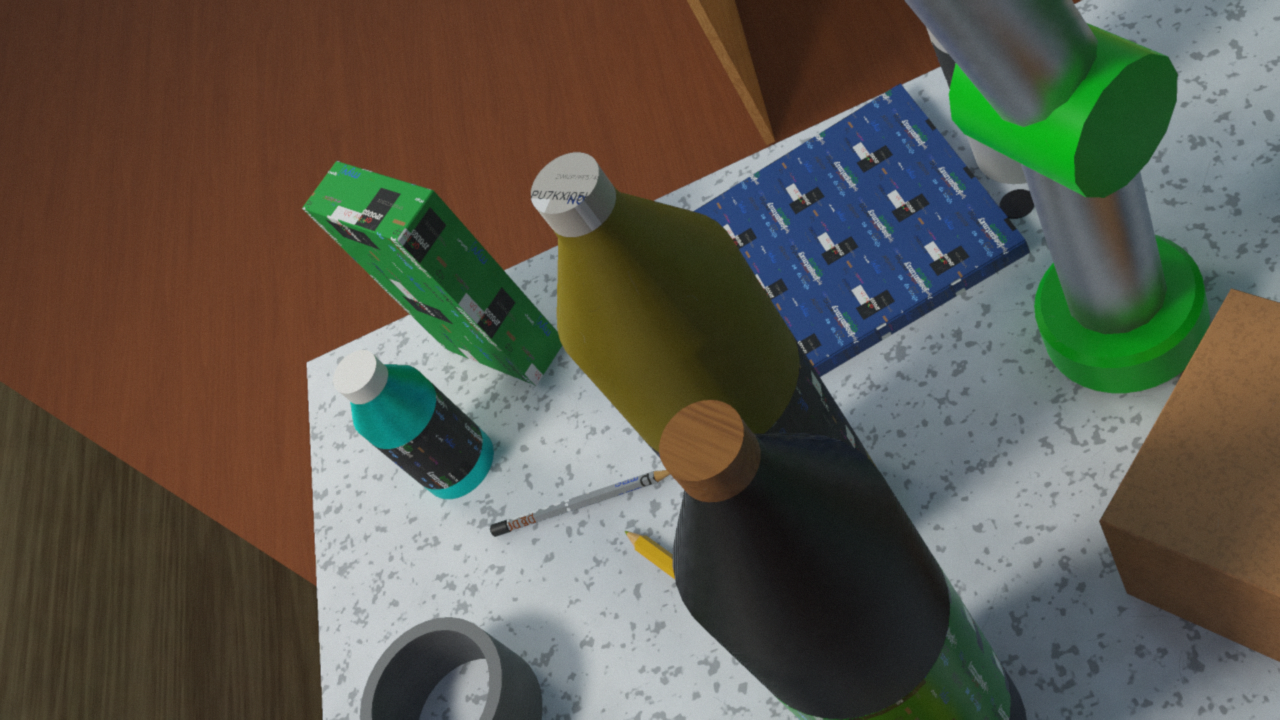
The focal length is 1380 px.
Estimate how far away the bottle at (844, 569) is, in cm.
50.9
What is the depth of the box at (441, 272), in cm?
89.0
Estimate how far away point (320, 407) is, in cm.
99.6
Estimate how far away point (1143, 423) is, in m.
0.726
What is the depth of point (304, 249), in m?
2.425
